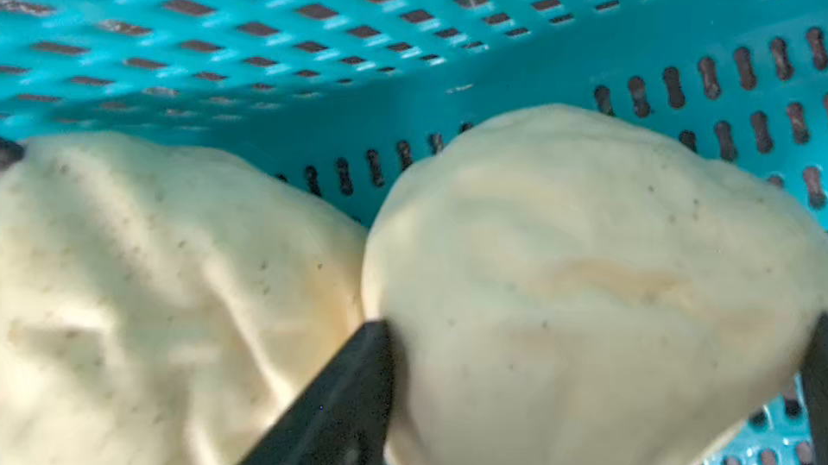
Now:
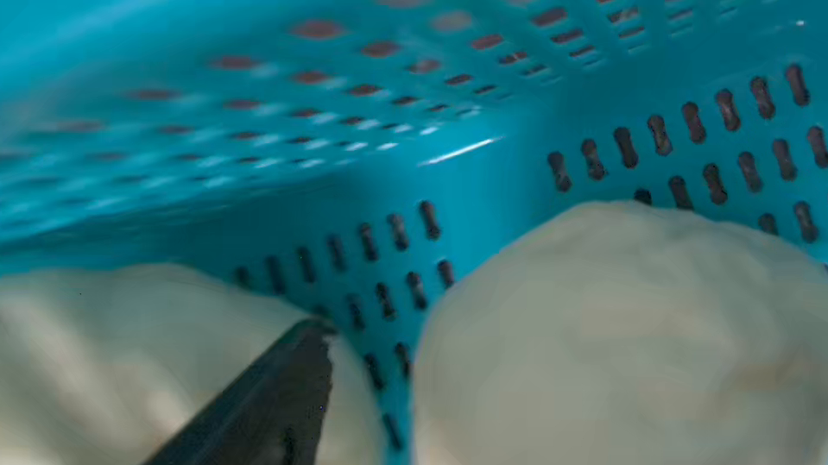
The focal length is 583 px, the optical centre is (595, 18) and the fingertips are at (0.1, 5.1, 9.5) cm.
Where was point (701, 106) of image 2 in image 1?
[754, 52]
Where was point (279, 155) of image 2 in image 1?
[340, 47]
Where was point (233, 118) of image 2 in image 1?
out of view
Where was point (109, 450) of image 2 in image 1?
[165, 306]
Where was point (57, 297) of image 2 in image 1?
[119, 158]
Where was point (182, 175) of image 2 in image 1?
[248, 52]
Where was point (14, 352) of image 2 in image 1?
[77, 203]
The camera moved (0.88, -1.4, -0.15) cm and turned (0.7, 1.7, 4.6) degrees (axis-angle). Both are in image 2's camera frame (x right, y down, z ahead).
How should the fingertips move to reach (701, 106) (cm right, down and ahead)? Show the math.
Match in image 1: (754, 52)
Lens distortion: small
Corrected for the turn = (754, 52) rotated by (-0.7, -1.7, -4.6) degrees = (738, 47)
Disparity in y = 47 - 106 = -59 px
Pixels from centre = 47 - 18 = 29 px
Depth = (focal length * move down - pixels from centre * move ahead) / disparity = (583 * (-1.4) - 29 * (-0.15)) / (-59) = (-816.2 - (-4.35)) / (-59) = -811.85 / (-59) = 13.8 cm
Right of the camera = (x - centre x) * depth / focal length = (701 - 595) * 13.8 / 583 = 2.5 cm
Down from the camera = (y - centre y) * depth / focal length = (106 - 18) * 13.8 / 583 = 2.1 cm
From the fingertips = (right, down, depth) - fingertips = (2.5, 2.1, 13.8) - (0.1, 5.1, 9.5) = (2.4, -3.0, 4.3) cm
Between the fingers? no
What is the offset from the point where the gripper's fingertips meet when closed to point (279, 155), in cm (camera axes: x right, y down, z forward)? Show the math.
Match in image 1: (340, 47)
Lens distortion: small, but non-square pixels can throw off triangulation
Estimated depth ~ 10.9 cm
Right of the camera ~ -5.9 cm
Down from the camera ~ 2.4 cm
From the fingertips = (right, down, depth) - fingertips = (-5.9, 2.4, 10.9) - (0.1, 5.1, 9.5) = (-6.0, -2.7, 1.4) cm
Between the fingers? no
